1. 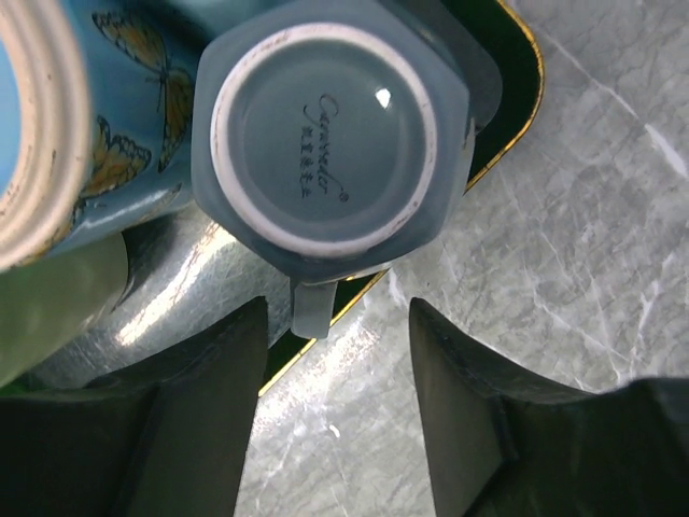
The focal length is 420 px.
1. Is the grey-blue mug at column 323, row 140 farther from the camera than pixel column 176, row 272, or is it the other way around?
Pixel column 176, row 272 is more distant.
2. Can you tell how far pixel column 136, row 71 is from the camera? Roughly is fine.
Approximately 11 cm.
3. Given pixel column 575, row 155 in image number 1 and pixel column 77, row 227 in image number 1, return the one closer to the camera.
Pixel column 77, row 227 in image number 1, I think.
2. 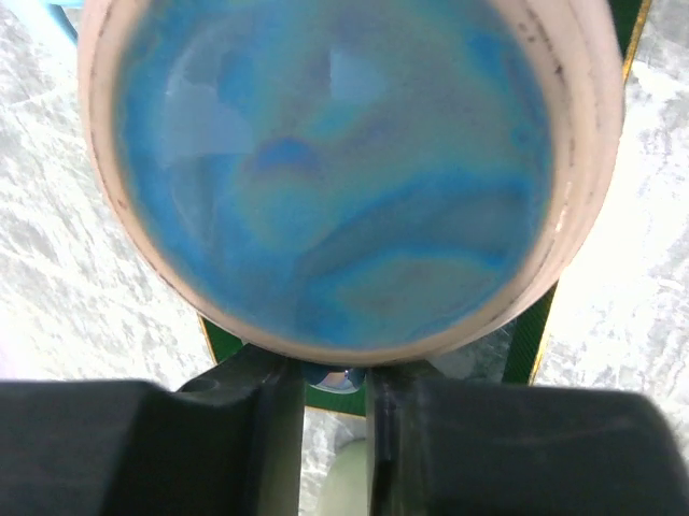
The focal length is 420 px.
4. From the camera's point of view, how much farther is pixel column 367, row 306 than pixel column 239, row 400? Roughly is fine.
Pixel column 367, row 306 is 3 cm farther back.
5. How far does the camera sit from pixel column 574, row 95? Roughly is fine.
That's 7 cm.
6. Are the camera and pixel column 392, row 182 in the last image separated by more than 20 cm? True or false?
false
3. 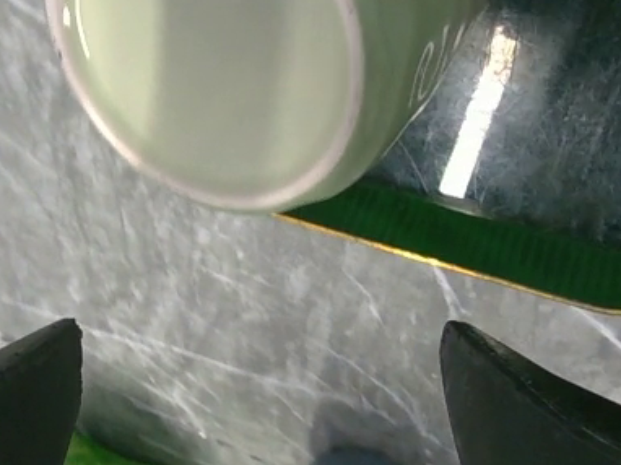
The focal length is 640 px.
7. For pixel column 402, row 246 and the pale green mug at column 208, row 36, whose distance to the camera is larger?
Pixel column 402, row 246 is deeper.
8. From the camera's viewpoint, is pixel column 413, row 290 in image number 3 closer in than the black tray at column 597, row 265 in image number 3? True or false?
false
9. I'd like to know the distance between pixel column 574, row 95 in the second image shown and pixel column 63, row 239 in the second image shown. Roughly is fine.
30 cm
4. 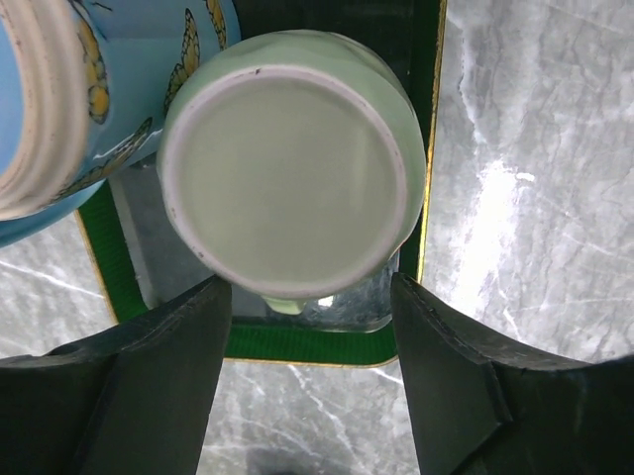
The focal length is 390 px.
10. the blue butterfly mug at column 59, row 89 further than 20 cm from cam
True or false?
false
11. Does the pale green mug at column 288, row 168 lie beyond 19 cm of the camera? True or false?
false
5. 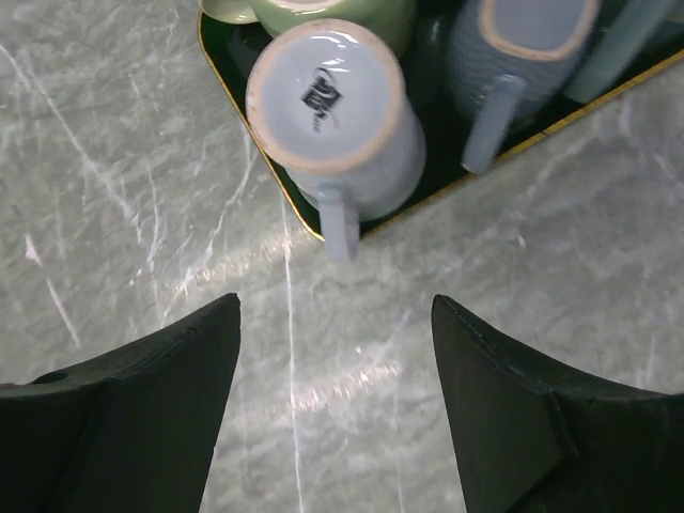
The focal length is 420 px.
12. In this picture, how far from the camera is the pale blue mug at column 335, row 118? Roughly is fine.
18 cm, roughly.
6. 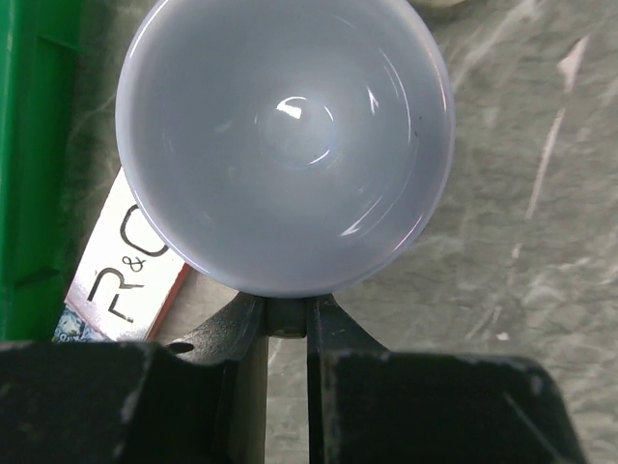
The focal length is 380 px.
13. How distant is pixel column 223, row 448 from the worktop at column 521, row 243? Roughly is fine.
Best guess: 21 cm.
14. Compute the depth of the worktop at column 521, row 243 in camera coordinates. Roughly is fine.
The camera is 22 cm from the worktop at column 521, row 243.
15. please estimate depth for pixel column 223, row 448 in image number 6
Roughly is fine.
I'd say 7 cm.
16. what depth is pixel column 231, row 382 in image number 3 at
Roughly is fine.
Pixel column 231, row 382 in image number 3 sits about 35 cm away.
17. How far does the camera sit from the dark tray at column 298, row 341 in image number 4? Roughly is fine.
Close to 25 cm.
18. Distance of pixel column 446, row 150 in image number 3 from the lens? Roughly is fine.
22 cm.
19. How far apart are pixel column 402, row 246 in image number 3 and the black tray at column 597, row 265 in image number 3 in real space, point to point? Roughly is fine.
Close to 6 cm.
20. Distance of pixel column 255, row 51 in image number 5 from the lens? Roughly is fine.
About 28 cm.
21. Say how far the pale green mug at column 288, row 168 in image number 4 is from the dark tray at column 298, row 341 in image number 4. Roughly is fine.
Somewhere around 17 cm.
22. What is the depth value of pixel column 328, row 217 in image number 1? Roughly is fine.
Estimated at 9 cm.
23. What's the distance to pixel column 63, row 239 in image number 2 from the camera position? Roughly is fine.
27 cm from the camera.
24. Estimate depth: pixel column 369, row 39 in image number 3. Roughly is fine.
Approximately 11 cm.
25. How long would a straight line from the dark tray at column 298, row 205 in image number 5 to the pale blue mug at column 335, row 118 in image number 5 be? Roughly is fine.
They're about 10 cm apart.
